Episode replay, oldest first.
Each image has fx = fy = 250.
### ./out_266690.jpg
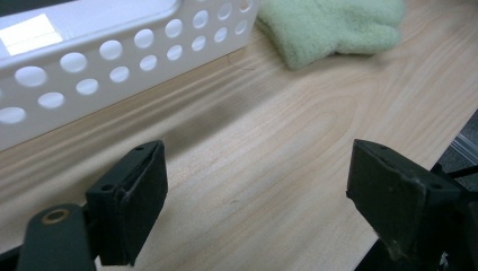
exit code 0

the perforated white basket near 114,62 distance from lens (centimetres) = 10.8
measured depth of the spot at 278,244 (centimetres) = 11.2
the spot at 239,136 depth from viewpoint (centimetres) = 13.6
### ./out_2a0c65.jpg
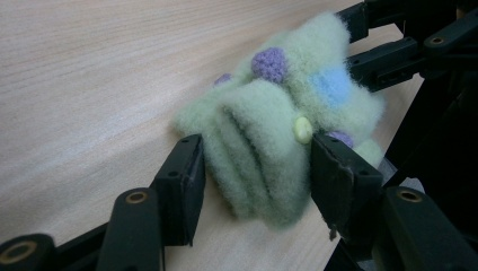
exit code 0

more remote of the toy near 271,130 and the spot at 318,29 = spot at 318,29
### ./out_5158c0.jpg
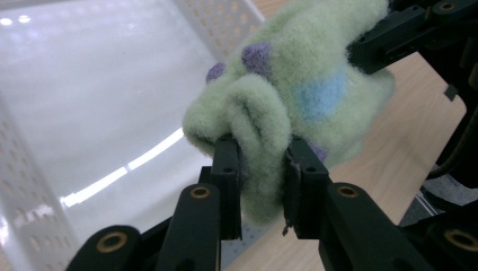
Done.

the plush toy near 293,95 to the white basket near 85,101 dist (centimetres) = 19.6
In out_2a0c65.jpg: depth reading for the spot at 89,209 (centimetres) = 8.5
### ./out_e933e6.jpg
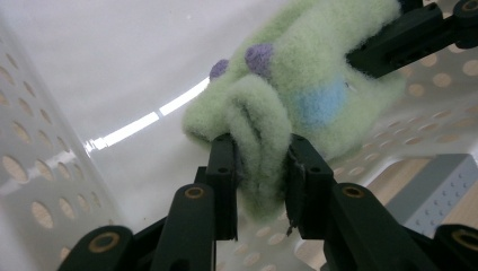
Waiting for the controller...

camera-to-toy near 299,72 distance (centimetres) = 8.9
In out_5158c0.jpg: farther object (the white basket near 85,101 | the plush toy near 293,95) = white basket
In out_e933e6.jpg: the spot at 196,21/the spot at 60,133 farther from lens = spot at 196,21
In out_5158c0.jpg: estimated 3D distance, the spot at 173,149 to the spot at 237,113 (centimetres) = 14.8
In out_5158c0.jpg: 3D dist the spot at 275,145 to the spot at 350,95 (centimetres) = 3.5
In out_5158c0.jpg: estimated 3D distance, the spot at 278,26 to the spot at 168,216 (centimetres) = 16.7
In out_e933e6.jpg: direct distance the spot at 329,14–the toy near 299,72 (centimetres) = 2.6
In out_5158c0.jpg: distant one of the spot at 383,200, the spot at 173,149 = spot at 383,200
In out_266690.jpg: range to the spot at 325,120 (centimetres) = 15.2
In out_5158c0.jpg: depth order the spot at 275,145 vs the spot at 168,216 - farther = spot at 168,216
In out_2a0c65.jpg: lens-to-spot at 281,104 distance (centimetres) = 10.7
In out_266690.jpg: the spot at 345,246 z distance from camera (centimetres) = 11.7
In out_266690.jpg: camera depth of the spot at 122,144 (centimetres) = 12.2
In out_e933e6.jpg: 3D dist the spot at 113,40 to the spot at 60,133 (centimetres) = 6.6
